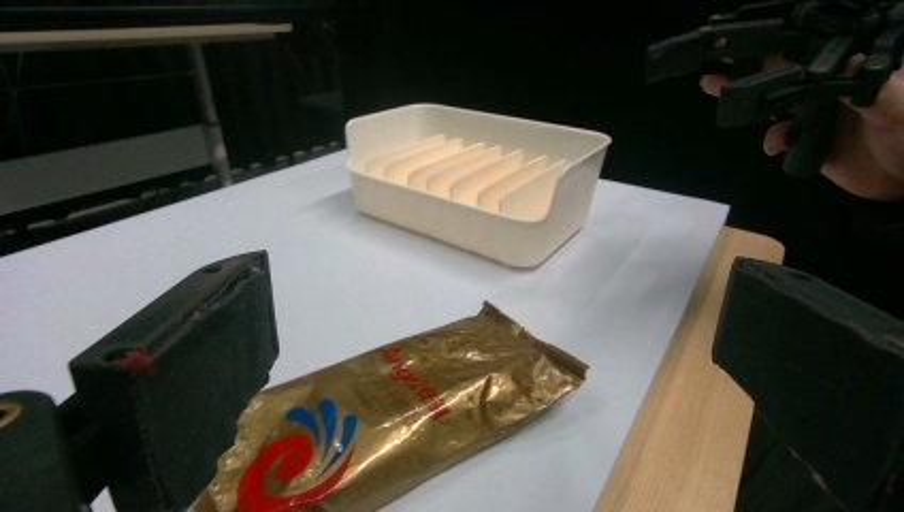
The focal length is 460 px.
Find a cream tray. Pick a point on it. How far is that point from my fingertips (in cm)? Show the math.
Where the fingertips would meet: pixel (494, 283), depth ≈ 11.2 cm
Cream tray: pixel (478, 178), depth ≈ 41.1 cm
Ahead = object depth - fingertip depth = 41.1 - 11.2 = 29.9 cm
Right of the fingertips ≈ 1.5 cm
Down from the fingertips ≈ -7.5 cm
Straight-line distance = √(ahead² + right² + down²) = √(29.9² + 1.5² + (-7.5)²) = 30.9 cm
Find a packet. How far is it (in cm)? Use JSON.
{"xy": [352, 432], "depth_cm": 21.0}
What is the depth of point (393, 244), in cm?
42.7
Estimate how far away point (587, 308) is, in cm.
34.7
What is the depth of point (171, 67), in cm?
165.6
